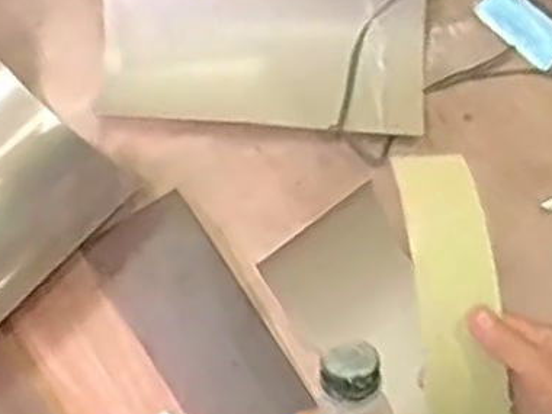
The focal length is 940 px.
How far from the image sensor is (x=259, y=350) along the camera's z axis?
61.52 inches

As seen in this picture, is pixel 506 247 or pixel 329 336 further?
pixel 506 247

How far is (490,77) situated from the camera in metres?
1.669

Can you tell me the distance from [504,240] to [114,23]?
80.7cm

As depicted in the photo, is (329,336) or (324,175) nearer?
(329,336)

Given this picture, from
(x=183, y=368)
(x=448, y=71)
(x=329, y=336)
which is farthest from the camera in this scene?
(x=448, y=71)

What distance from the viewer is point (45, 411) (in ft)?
5.021

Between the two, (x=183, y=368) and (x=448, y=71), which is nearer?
(x=183, y=368)

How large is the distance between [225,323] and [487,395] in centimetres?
102.5

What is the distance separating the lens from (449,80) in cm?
167.2

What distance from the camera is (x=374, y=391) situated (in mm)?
465

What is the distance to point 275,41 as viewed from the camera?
66.03 inches

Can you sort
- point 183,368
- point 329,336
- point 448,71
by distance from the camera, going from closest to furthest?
point 329,336 < point 183,368 < point 448,71

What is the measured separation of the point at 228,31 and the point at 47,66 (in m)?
0.350

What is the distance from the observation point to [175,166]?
165.7 cm

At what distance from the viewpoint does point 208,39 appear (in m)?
1.694

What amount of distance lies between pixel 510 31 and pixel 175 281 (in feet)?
2.494

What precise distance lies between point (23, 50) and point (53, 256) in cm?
45.1

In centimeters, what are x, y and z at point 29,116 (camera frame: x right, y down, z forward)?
(-43.7, -15.9, 171.8)

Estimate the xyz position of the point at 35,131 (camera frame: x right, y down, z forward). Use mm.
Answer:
(-424, -132, 1703)

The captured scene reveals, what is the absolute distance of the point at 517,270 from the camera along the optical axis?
61.87 inches

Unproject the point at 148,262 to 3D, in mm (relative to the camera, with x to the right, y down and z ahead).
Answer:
(-216, 95, 1622)

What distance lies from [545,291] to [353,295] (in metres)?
0.379
